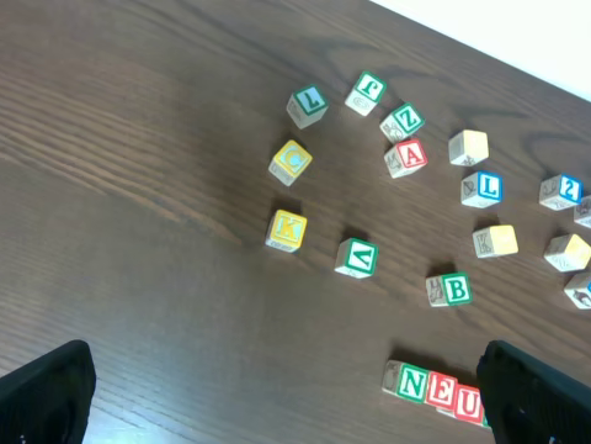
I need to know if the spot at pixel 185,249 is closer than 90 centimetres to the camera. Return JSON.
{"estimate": true}
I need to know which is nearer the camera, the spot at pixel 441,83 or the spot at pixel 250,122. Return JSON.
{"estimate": "spot at pixel 250,122"}
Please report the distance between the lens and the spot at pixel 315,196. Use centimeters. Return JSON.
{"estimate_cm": 42.5}
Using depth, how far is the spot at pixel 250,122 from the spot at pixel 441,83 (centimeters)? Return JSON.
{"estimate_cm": 25.1}
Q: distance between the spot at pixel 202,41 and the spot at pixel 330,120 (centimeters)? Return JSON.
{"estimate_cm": 16.6}
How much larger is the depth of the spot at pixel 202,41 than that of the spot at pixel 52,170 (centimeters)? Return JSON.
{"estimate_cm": 7.0}
